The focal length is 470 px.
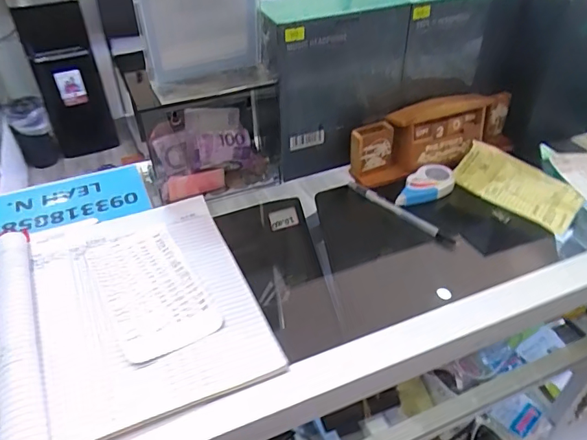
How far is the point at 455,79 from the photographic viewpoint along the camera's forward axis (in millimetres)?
622

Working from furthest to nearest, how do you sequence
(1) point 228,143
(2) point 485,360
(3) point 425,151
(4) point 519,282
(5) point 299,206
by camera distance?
(2) point 485,360 → (5) point 299,206 → (3) point 425,151 → (1) point 228,143 → (4) point 519,282

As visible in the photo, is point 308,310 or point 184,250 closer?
point 184,250

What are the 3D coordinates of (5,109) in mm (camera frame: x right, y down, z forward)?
(-1160, -448, 1912)

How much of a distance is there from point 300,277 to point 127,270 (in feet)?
1.05

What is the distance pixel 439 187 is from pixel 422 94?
0.463ft

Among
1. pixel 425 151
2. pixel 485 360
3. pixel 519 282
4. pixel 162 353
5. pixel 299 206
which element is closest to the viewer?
pixel 162 353

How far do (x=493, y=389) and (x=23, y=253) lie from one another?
0.60m

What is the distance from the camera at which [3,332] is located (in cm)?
38.3

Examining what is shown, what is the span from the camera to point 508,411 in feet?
2.83

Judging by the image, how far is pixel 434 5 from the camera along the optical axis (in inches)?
20.84

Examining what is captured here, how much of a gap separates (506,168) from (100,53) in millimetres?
1825

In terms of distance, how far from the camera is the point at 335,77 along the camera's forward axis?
59.0 cm

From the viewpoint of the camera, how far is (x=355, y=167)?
0.58 m

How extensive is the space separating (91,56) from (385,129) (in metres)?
1.74

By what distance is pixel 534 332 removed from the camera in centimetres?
95.1

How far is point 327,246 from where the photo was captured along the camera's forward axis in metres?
0.71

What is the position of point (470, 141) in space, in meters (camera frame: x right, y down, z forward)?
(0.226, -0.100, 0.605)

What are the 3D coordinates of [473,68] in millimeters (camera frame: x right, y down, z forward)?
(233, -196, 615)

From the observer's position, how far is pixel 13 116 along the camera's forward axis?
195.1 centimetres

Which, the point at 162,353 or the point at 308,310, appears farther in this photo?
the point at 308,310

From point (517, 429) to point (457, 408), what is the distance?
296 mm
